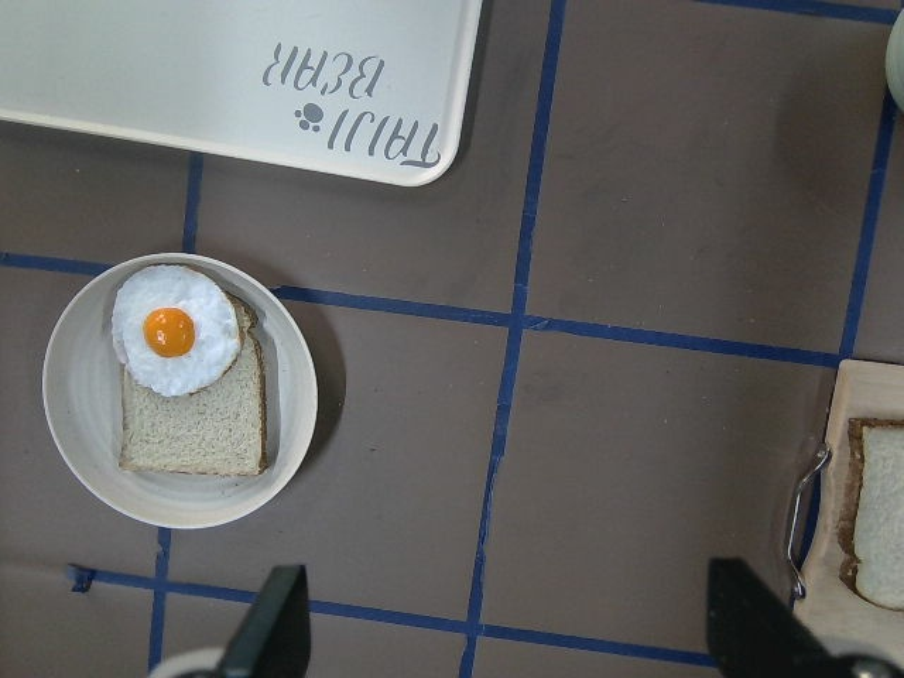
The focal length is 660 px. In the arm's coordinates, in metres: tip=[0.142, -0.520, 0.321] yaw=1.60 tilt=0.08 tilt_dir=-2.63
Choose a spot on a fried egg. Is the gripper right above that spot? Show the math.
Fried egg: at (177, 339)
Going straight down, the gripper lands at: (489, 398)
Gap right in the picture ≈ -0.217 m
Gap up in the picture ≈ 0.049 m
Picture right, in the arm's axes = (cos(yaw), sin(yaw)) = (cos(1.60), sin(1.60)) = (-0.029, 1.000)
Picture up, in the arm's axes = (-sin(yaw), cos(yaw)) = (-1.000, -0.029)
Move = gap right · picture right + gap up · picture up = -0.217 · (-0.029, 1.000) + 0.049 · (-1.000, -0.029) = (-0.043, -0.218) m
New position = tip + move = (0.142, -0.520) + (-0.043, -0.218) = (0.099, -0.738) m
Length of the move = √((-0.043)² + (-0.218)²) = 0.222 m
Lined up (within 0.02 m)? 0.222 ≥ 0.02, so no
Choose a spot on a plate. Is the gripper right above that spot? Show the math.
Plate: at (82, 370)
Going straight down, the gripper lands at: (489, 398)
Gap right in the picture ≈ -0.299 m
Gap up in the picture ≈ 0.027 m
Picture right, in the arm's axes = (cos(yaw), sin(yaw)) = (cos(1.60), sin(1.60)) = (-0.029, 1.000)
Picture up, in the arm's axes = (-sin(yaw), cos(yaw)) = (-1.000, -0.029)
Move = gap right · picture right + gap up · picture up = -0.299 · (-0.029, 1.000) + 0.027 · (-1.000, -0.029) = (-0.018, -0.300) m
New position = tip + move = (0.142, -0.520) + (-0.018, -0.300) = (0.124, -0.820) m
Length of the move = √((-0.018)² + (-0.300)²) = 0.301 m
Lined up (within 0.02 m)? 0.301 ≥ 0.02, so no
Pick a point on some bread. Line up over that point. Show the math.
Bread: at (870, 528)
Going straight down, the gripper lands at: (489, 398)
Gap right in the picture ≈ 0.266 m
Gap up in the picture ≈ -0.095 m
Picture right, in the arm's axes = (cos(yaw), sin(yaw)) = (cos(1.60), sin(1.60)) = (-0.029, 1.000)
Picture up, in the arm's axes = (-sin(yaw), cos(yaw)) = (-1.000, -0.029)
Move = gap right · picture right + gap up · picture up = 0.266 · (-0.029, 1.000) + (-0.095) · (-1.000, -0.029) = (0.087, 0.269) m
New position = tip + move = (0.142, -0.520) + (0.087, 0.269) = (0.229, -0.251) m
Length of the move = √(0.087² + 0.269²) = 0.283 m
Already lined up (within 0.02 m)? 0.283 ≥ 0.02, so no
